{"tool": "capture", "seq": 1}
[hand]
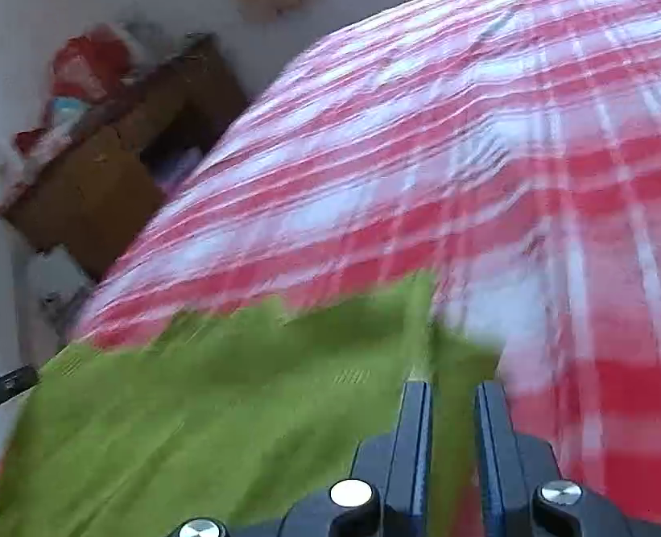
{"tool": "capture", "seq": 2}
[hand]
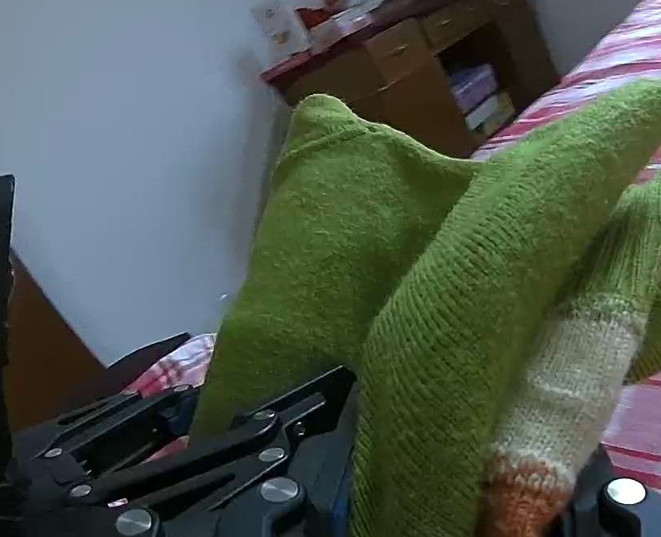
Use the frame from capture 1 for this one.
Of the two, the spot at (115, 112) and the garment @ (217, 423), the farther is the spot at (115, 112).
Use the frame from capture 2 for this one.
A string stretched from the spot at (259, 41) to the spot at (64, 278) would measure 1204 mm.
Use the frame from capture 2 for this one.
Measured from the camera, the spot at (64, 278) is 1570 mm away.
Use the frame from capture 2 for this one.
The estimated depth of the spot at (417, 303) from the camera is 89 mm.
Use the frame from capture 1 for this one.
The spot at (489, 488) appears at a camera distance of 78 mm.
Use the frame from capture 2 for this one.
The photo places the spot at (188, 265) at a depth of 1840 mm.
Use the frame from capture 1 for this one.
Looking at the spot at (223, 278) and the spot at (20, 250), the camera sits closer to the spot at (223, 278).
